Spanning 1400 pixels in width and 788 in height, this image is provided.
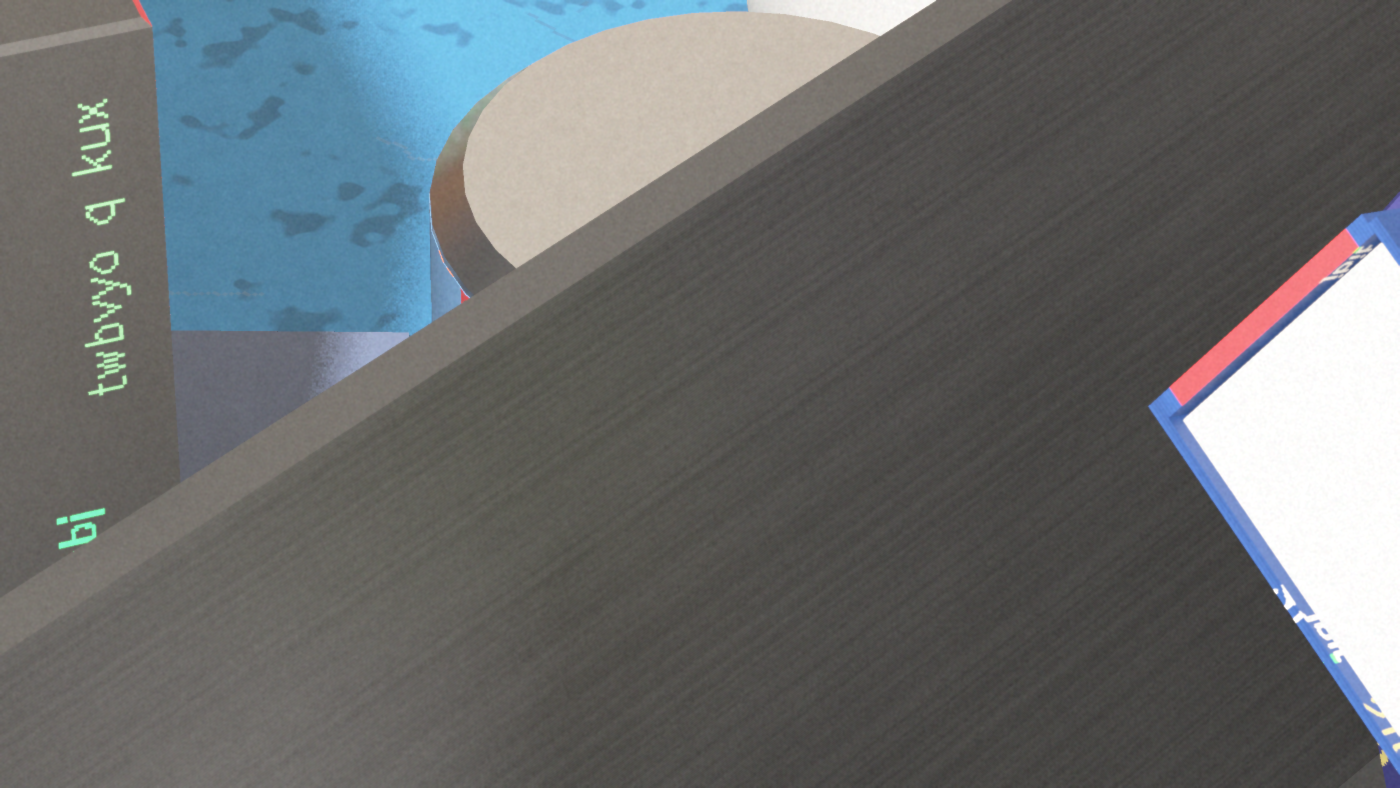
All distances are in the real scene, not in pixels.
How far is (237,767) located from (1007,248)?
0.12 meters

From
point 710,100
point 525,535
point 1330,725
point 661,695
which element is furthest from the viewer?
point 1330,725

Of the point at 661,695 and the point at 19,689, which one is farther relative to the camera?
the point at 661,695

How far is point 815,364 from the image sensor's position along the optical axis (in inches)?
21.46

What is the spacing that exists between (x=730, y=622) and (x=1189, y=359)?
0.08 metres

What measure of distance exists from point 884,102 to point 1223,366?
0.285 feet

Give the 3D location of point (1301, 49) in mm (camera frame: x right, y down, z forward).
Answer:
(69, -39, 596)

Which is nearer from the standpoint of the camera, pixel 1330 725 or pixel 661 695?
pixel 661 695

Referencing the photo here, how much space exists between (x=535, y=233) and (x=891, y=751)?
74 millimetres

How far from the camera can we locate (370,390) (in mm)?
491

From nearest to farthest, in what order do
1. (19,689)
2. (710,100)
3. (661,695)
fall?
(19,689), (661,695), (710,100)

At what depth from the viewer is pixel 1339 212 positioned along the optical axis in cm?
62.2

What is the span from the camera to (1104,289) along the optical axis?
0.59 metres

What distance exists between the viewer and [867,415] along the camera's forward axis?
1.830ft

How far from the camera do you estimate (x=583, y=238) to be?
1.673 feet

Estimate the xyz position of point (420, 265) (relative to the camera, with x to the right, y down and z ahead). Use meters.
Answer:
(-0.042, -0.019, 0.787)

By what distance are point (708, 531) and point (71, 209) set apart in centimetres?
8.2

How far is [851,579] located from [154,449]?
88 millimetres

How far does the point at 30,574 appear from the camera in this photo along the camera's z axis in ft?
1.72

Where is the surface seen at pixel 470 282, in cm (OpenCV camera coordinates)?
(-2.7, -1.3, 60.8)

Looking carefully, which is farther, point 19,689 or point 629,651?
point 629,651

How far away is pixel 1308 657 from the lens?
2.198 ft

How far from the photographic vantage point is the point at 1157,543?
62.3cm
